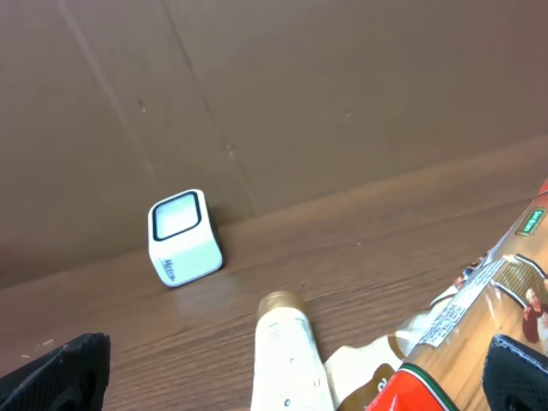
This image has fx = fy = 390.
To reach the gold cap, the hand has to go left.
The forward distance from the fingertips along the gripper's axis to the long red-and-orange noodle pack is 9.9 cm.
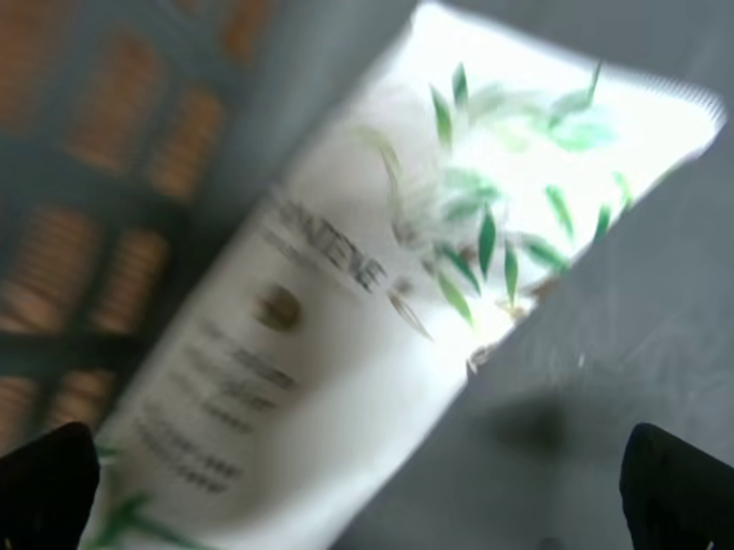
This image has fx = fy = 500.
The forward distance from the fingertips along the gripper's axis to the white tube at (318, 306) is 2.5 cm.
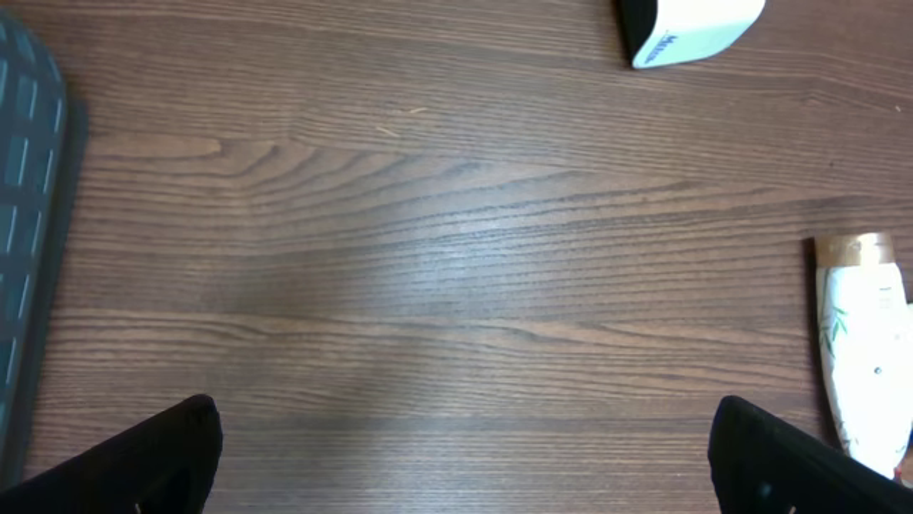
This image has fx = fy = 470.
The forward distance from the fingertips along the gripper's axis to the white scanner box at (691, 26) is 30.1 cm.
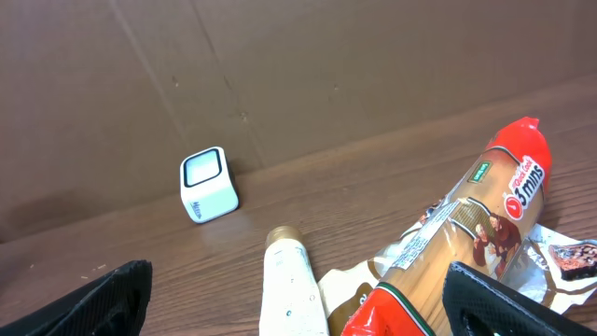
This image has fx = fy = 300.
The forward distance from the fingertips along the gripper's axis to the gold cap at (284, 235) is 21.3 cm.
